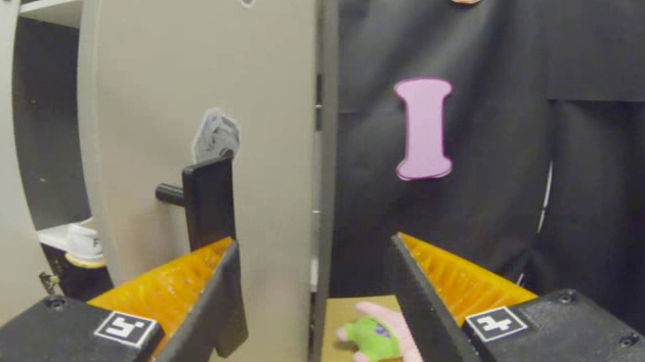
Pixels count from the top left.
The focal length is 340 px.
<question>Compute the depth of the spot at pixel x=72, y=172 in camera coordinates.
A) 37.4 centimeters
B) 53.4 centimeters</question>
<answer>B</answer>
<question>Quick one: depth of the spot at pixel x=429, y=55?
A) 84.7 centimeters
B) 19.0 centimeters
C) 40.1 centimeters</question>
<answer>A</answer>
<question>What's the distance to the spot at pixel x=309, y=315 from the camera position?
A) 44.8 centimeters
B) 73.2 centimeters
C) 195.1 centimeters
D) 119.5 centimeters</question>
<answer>A</answer>
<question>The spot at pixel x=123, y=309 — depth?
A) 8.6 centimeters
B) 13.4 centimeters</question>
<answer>A</answer>
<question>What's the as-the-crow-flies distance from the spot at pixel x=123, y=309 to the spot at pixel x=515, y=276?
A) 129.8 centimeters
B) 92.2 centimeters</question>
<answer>A</answer>
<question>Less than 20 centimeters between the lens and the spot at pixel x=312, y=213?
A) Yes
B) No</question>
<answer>B</answer>
